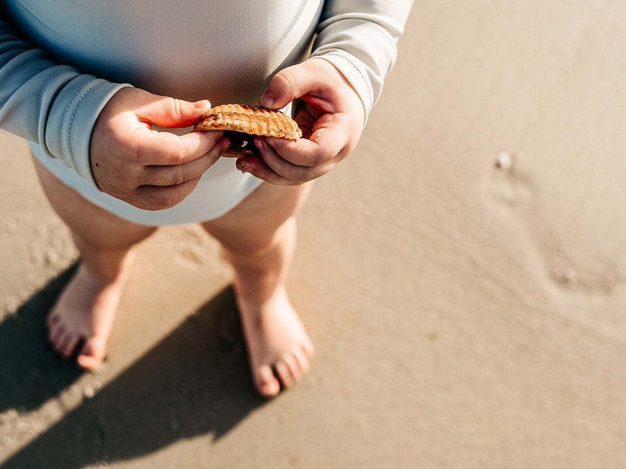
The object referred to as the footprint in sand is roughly 17.0 cm long.
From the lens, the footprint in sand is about 70.8 cm away.
